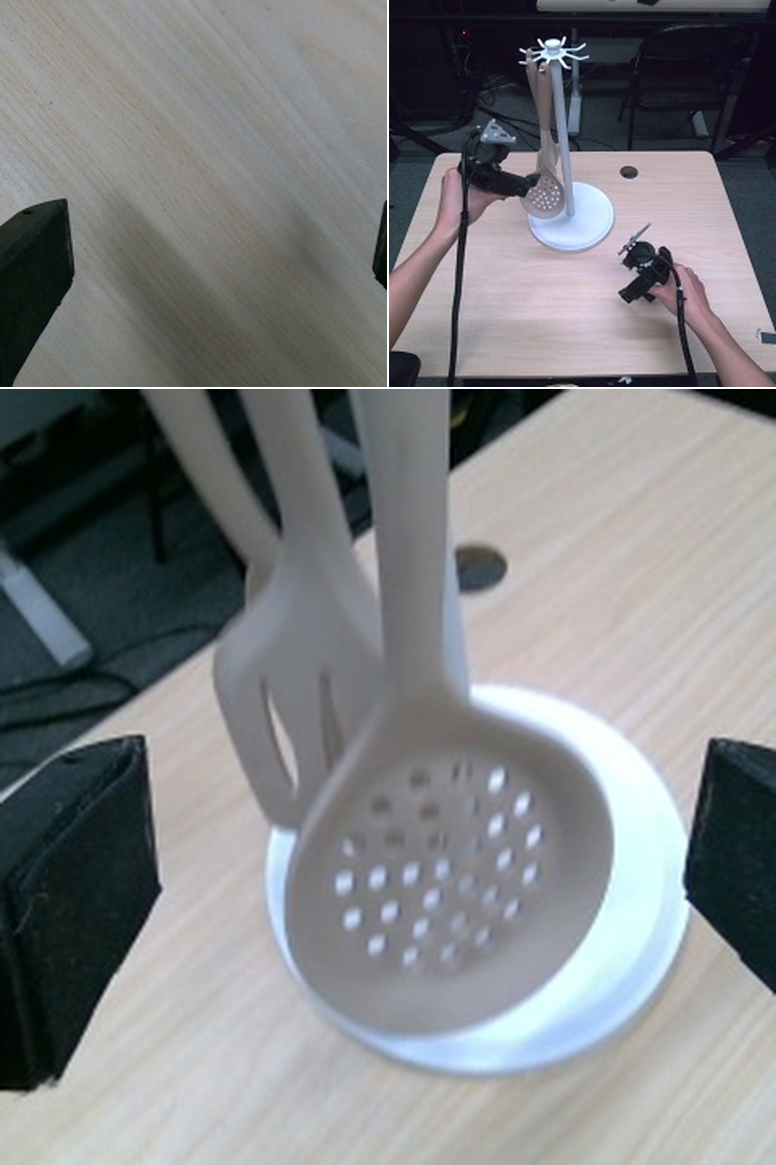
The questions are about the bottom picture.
### which one is more distant the point at (770, 888) or the point at (570, 603)
The point at (570, 603)

### Quick one: depth of the point at (638, 426)? Say it as you would aloud.
Five hundred thirty-nine millimetres

### Need depth of the point at (208, 688) from the camera. Say it as you would aloud.
Four hundred fifty-three millimetres

